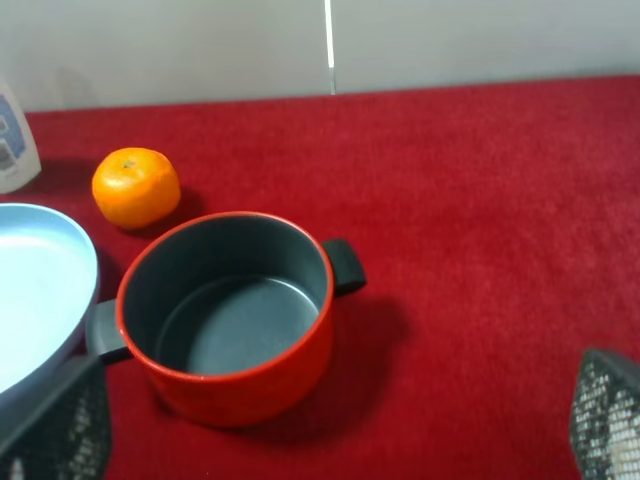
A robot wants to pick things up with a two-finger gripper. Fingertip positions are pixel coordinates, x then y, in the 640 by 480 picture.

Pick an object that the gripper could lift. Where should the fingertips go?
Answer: [[89, 210], [188, 178]]

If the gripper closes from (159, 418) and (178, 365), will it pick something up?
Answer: Yes

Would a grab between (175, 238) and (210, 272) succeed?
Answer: Yes

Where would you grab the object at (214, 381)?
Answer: [[280, 281], [318, 234]]

